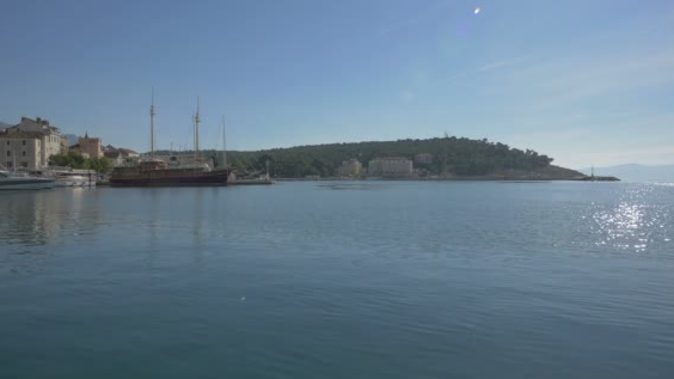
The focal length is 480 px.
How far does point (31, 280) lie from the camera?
14.7m

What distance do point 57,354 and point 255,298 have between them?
4.96m

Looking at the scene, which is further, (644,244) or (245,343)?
(644,244)

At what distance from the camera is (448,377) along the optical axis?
7951mm

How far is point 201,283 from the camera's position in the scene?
47.3 ft

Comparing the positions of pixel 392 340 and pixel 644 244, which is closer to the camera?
pixel 392 340

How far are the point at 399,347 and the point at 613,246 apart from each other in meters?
18.2

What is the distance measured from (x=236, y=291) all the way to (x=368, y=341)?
5.33 metres

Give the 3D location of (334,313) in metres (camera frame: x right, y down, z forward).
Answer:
(-0.07, 2.97, 11.45)

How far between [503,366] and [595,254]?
14932mm

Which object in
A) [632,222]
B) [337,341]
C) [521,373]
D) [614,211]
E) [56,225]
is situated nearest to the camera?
[521,373]

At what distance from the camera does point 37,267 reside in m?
16.6

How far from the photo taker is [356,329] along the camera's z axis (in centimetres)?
1030

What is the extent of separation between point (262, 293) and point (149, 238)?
1338 cm

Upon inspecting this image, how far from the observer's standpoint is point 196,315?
11.3 meters

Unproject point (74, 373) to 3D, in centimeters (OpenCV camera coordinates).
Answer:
(-435, 306, 802)

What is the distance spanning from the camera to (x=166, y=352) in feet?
29.3

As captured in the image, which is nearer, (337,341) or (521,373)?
(521,373)

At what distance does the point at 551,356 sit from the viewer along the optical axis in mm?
8769

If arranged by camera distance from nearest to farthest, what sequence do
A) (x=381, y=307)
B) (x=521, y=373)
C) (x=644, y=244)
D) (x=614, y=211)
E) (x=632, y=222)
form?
1. (x=521, y=373)
2. (x=381, y=307)
3. (x=644, y=244)
4. (x=632, y=222)
5. (x=614, y=211)

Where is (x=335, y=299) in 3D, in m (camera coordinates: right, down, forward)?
(-0.05, 2.92, 12.73)

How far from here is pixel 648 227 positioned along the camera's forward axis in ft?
105

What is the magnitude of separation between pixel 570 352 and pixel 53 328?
10.5 meters
